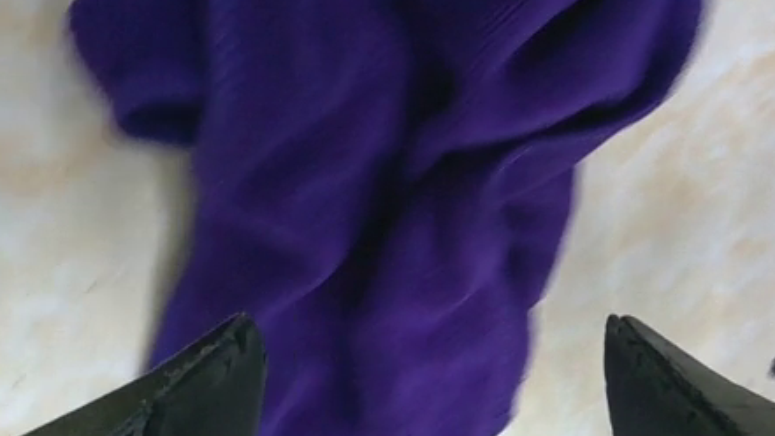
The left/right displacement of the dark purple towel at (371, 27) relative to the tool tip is 1.4 centimetres to the left.
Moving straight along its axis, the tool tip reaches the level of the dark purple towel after 6.2 centimetres.
